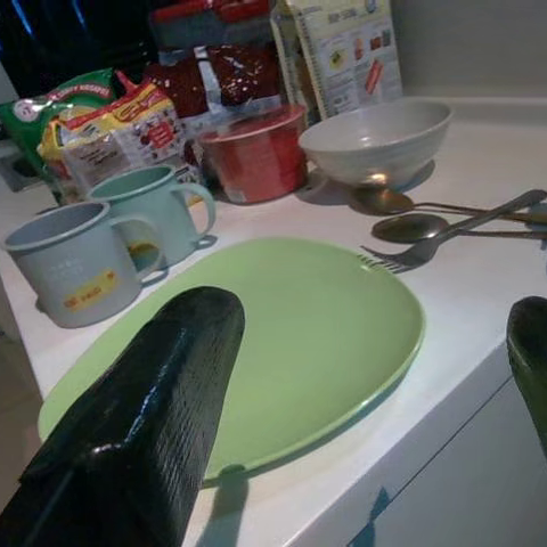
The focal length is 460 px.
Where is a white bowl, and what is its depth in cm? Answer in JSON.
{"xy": [348, 139], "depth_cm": 52.3}
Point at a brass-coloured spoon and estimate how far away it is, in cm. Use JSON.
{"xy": [408, 228], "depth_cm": 39.1}
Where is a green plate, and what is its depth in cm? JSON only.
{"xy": [335, 327], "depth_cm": 30.4}
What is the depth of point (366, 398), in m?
0.223
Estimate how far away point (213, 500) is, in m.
0.210
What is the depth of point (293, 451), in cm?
21.2
